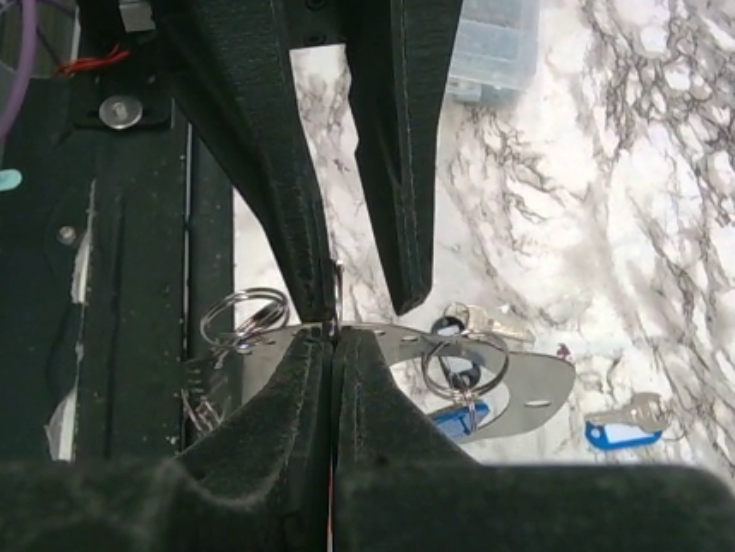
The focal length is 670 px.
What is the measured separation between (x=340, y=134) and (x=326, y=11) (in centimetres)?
32.3

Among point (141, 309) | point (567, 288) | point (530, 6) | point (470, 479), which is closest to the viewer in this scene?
point (470, 479)

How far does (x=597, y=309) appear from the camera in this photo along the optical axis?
45.0cm

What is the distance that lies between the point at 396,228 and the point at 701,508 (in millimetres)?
122

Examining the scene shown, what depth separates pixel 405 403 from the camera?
0.098 metres

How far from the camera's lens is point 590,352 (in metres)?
0.437

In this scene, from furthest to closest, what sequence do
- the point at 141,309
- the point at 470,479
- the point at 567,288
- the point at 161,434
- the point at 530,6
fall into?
the point at 530,6, the point at 567,288, the point at 141,309, the point at 161,434, the point at 470,479

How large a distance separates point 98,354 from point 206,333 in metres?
0.066

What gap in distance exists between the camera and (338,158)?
48.6cm

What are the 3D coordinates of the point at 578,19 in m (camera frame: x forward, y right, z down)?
(0.563, 0.180, -0.218)

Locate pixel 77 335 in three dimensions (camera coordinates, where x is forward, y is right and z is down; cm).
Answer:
(41.6, -17.9, 3.7)

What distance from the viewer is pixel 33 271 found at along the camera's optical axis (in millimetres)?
431

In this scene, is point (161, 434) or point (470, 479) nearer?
point (470, 479)

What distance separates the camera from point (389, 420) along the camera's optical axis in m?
0.091

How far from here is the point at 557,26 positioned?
1.831ft

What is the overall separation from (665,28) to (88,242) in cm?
49.7

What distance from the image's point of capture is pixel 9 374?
403mm

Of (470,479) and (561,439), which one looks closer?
(470,479)

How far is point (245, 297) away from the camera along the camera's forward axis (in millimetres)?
428

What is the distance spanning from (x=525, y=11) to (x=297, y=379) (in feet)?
1.536

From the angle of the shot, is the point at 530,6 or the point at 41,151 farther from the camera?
the point at 530,6

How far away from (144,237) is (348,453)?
0.399 metres

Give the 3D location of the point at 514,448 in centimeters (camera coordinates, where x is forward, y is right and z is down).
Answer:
(40.7, 8.9, 10.4)
